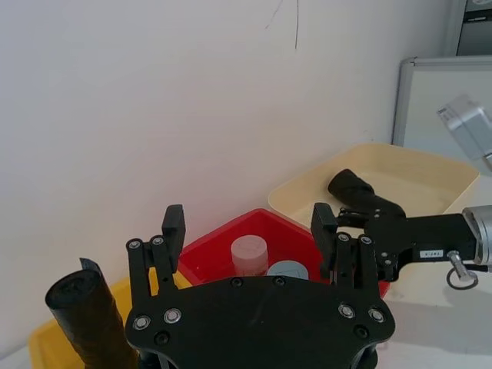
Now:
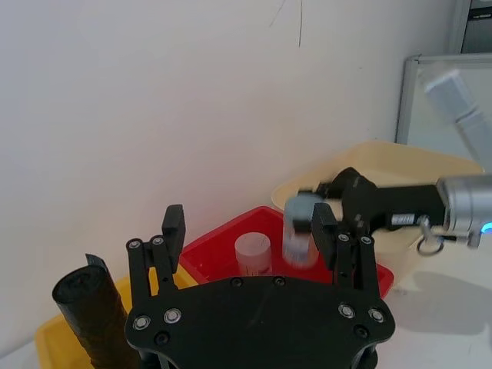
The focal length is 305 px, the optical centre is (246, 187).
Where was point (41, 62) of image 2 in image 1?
[35, 64]
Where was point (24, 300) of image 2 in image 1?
[17, 304]
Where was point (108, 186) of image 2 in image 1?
[103, 189]
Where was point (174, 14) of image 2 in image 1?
[170, 16]
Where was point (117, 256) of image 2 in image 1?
[112, 260]
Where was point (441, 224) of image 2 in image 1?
moved
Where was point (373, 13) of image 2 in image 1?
[370, 15]
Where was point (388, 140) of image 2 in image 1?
[385, 141]
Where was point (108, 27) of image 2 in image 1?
[103, 29]
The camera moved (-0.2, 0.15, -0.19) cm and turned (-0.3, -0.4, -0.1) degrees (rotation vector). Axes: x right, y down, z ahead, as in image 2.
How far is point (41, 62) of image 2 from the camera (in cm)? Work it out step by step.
Same point in image 1: (35, 64)
Lens distortion: small
Without the rotation = (35, 64) rotated by (0.3, 0.4, 0.1) degrees = (38, 62)
Shift in x = 38 - 41 = -3 px, too small to triangulate
Estimated depth ~ 34.0 cm
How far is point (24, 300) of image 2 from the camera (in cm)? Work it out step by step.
Same point in image 1: (17, 304)
Lens distortion: small
Without the rotation = (17, 304) rotated by (0.3, 0.4, 0.1) degrees = (21, 301)
Shift in x = 21 - 24 = -3 px, too small to triangulate
Estimated depth ~ 40.5 cm
